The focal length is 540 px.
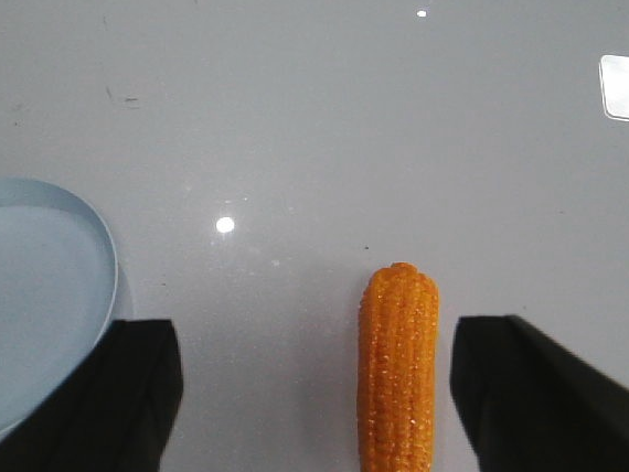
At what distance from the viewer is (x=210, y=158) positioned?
1.387 ft

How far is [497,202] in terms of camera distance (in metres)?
0.404

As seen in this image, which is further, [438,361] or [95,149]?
[95,149]

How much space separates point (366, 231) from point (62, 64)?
310mm

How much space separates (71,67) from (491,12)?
38.9 centimetres

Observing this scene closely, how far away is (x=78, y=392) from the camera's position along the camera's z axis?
0.088 metres

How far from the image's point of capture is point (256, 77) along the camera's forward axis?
46.7cm

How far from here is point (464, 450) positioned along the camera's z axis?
31.9cm

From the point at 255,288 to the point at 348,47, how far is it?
248 millimetres

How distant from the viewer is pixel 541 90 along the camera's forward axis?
46.1 centimetres

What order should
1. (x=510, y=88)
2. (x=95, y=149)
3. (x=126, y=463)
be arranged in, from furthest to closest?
(x=510, y=88), (x=95, y=149), (x=126, y=463)

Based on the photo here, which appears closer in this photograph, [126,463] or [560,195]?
[126,463]

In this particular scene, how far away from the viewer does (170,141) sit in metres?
0.431

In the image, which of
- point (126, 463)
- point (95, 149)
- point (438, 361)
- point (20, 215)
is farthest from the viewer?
point (95, 149)

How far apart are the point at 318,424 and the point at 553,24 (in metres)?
0.416

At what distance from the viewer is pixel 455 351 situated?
11.1cm

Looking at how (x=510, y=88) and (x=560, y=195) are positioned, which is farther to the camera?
(x=510, y=88)

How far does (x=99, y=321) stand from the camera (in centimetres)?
35.1

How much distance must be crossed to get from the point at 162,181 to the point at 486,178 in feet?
0.808

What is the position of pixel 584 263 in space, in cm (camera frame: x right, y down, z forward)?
(18.5, 1.8, 38.0)

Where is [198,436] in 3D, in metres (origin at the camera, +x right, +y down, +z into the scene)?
(-0.068, 0.116, 0.322)

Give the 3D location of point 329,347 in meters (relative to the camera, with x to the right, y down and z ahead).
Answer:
(0.009, 0.071, 0.349)

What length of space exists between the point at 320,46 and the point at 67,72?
0.734 ft
